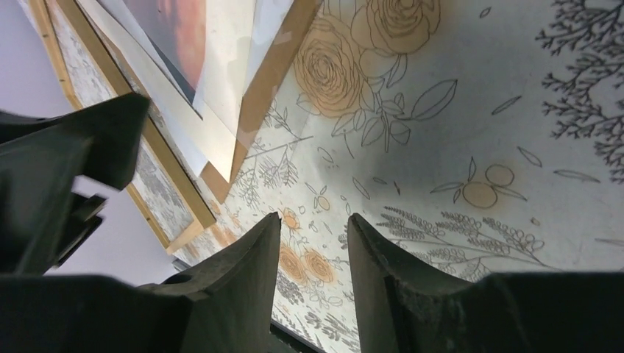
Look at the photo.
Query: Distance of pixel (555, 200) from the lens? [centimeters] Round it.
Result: 9cm.
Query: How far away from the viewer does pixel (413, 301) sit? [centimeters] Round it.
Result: 5cm.
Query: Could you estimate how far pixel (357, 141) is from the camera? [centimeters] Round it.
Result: 14cm.
